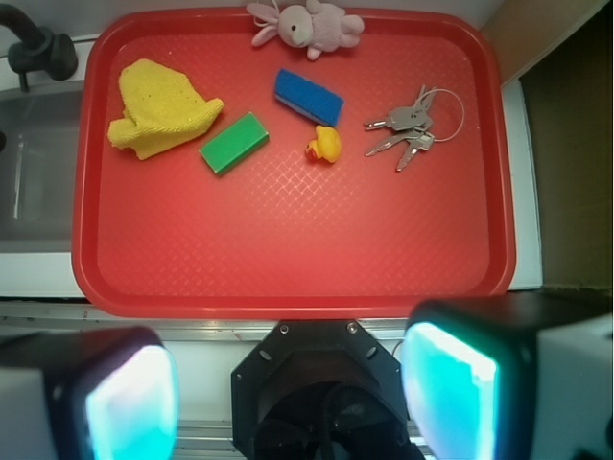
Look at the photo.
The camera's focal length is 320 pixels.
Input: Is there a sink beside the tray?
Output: Yes
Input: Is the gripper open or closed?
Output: Open
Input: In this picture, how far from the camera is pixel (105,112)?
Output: It's 292 mm away.
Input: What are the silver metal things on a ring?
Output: Keys
